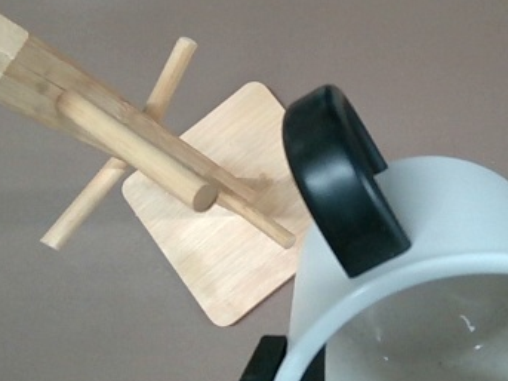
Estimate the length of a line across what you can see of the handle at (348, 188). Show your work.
Real size ≈ 3.7 cm
Edge pixels: (301, 99), (386, 260)
Size in the image = √((386 - 301)² + (260 - 99)²) = 182 px
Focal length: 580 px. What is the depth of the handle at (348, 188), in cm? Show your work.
Depth = focal length × real size / size in the image = 580 × 3.7 / 182 = 11.8 cm
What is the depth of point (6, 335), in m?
0.502
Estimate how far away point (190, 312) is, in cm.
48.9
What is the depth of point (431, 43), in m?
0.513
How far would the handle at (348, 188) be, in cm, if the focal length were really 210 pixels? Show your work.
Depth = focal length × real size / size in the image = 210 × 3.7 / 182 = 4.3 cm
